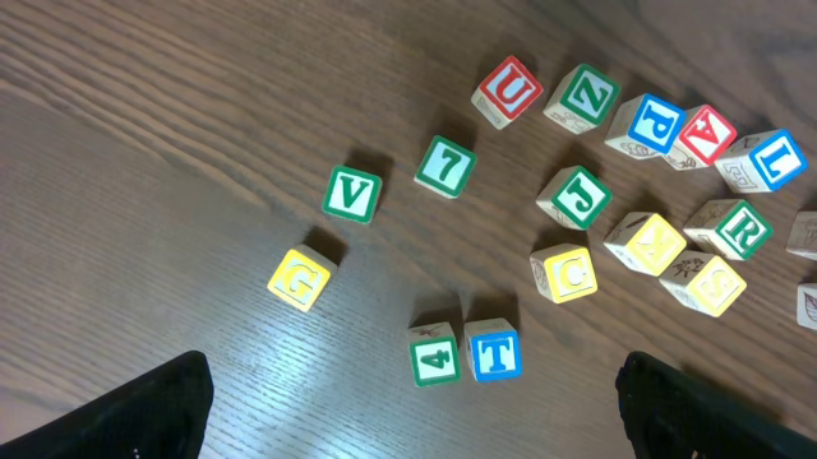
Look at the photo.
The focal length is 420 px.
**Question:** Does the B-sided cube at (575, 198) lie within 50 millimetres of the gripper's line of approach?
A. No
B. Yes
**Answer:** A

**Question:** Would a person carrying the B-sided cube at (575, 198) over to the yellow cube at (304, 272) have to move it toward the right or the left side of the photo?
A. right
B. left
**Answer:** B

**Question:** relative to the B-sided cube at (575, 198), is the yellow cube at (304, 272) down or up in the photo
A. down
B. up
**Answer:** A

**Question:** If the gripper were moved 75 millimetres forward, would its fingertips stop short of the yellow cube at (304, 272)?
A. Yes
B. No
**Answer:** A

